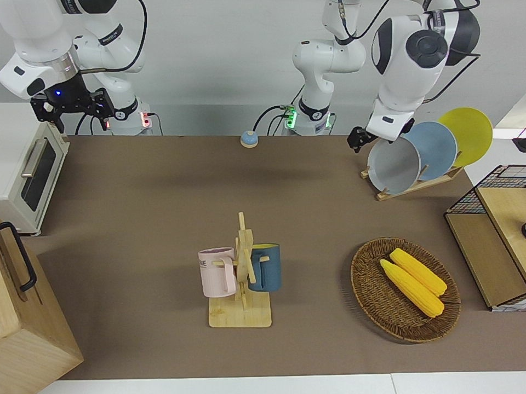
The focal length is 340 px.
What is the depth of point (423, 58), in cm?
57.8
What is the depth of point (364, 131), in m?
0.809
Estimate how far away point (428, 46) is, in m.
0.579
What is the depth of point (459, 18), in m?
0.626
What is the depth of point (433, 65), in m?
0.579
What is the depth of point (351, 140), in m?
0.854
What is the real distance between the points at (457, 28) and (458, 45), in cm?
3.0
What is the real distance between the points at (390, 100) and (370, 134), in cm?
14.3
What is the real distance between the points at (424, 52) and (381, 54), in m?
0.091
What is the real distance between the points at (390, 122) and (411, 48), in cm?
15.6
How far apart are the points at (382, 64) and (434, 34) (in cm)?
10.1
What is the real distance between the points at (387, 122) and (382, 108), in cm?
3.3
